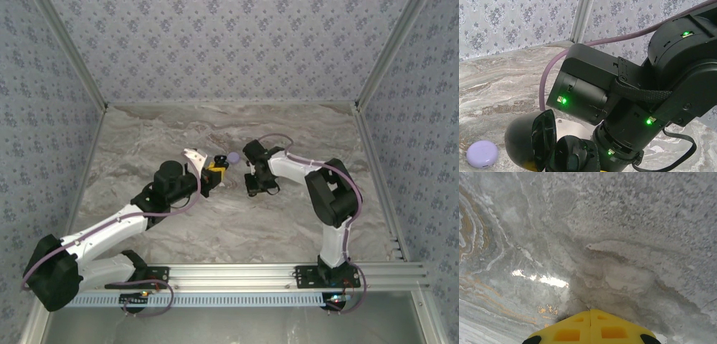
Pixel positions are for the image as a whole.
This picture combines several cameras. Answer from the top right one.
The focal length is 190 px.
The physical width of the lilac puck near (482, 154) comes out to 5.0 centimeters.
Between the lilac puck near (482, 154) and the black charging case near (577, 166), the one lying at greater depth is the lilac puck.
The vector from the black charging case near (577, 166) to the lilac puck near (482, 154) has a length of 29.1 centimeters.
